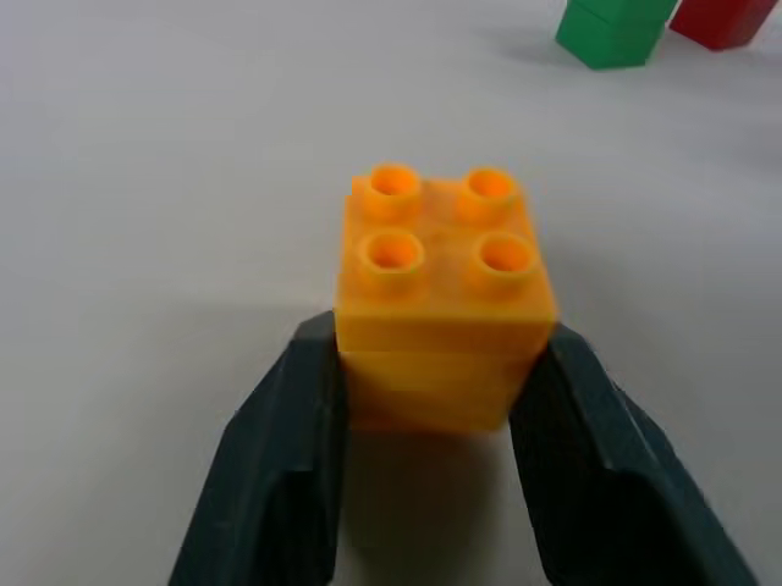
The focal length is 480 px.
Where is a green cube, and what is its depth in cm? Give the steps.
Pixel: (604, 45)
Edges: (559, 29), (652, 50)
Size in the image = sqrt((652 - 559)^2 + (50 - 29)^2) = 95 px
Actual size ≈ 4.2 cm
Distance = focal length * actual size / size in the image = 480 * 4.2 / 95 = 21.2 cm
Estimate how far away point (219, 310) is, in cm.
10.2
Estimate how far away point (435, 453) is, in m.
0.081
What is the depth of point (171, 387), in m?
0.090
